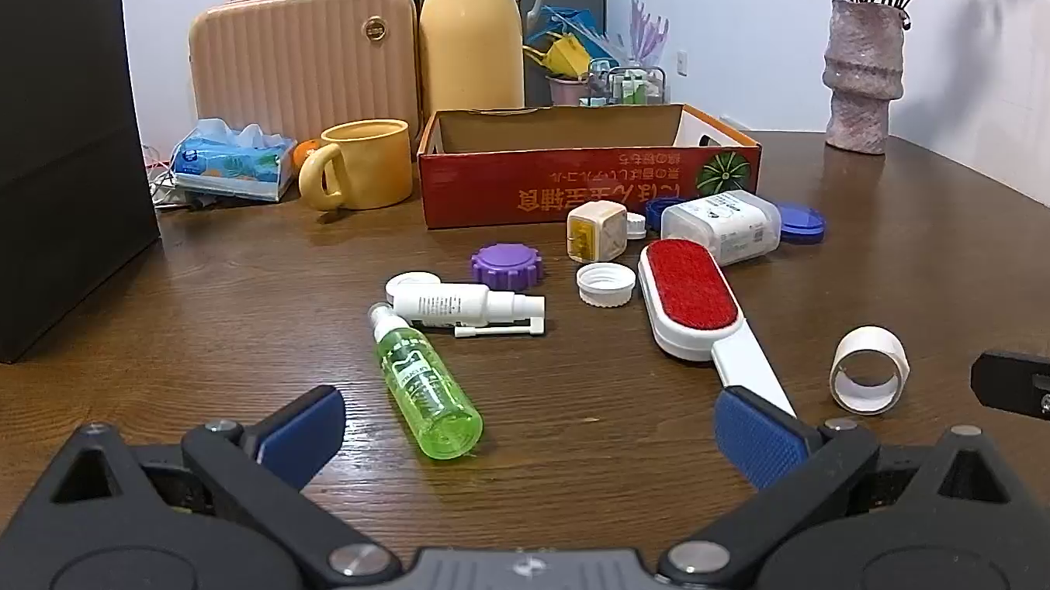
Suppose the image is mirrored top-to-bottom; is the tissue pack at (247,163) then positioned lower in it than the white nasal spray at (479,310)?
Options: yes | no
Answer:
yes
Would the white cap at (604,285) have a bigger row number than the tissue pack at (247,163) in an image array where row 0 is the top?
Options: no | yes
Answer:
yes
Which would a tape measure from the camera show a smaller reading for, the white nasal spray at (479,310) or the tissue pack at (247,163)?
Options: the tissue pack | the white nasal spray
Answer:
the white nasal spray
Suppose the picture is mirrored top-to-bottom. Is the tissue pack at (247,163) then to the left or right of the white cap at (604,285)?
Options: left | right
Answer:
left
If a crop box centered on the tissue pack at (247,163) were slid until it was centered on the white cap at (604,285), would it slide left or right?
Options: left | right
Answer:
right
